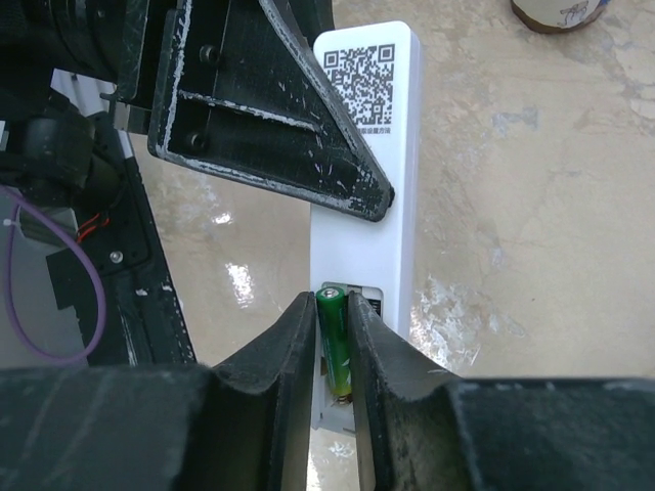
In this image, the depth of the green battery located at (334, 344) is roughly 142mm.
The distance between the camera and the spot at (449, 268) comes out to 438mm.
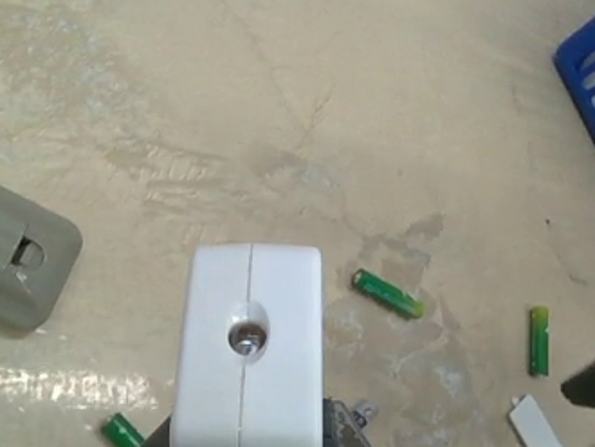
In this image, the depth of the bench located at (260, 72) is roughly 383mm.
The distance between the camera and the spot at (397, 292) comes out to 373mm.
